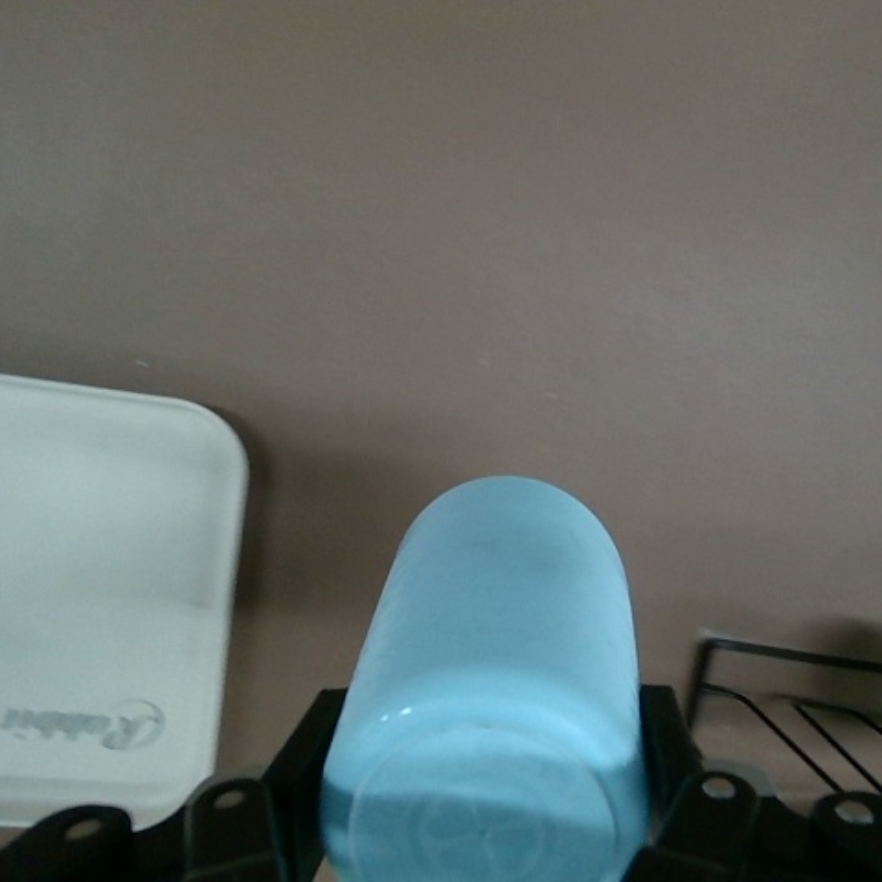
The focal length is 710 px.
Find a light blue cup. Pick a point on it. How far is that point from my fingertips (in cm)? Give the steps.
Where the fingertips would meet: at (497, 718), depth ≈ 16.4 cm
Light blue cup: at (486, 763), depth ≈ 11.6 cm
Forward = object depth − fingertip depth = 11.6 − 16.4 = -4.8 cm
Right of the fingertips ≈ 0.1 cm
Down from the fingertips ≈ -1.1 cm
Total distance = √(forward² + right² + down²) = √((-4.8)² + 0.1² + (-1.1)²) = 4.9 cm
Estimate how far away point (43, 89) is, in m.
0.32
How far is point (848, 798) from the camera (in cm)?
10.6
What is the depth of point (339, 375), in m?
0.35
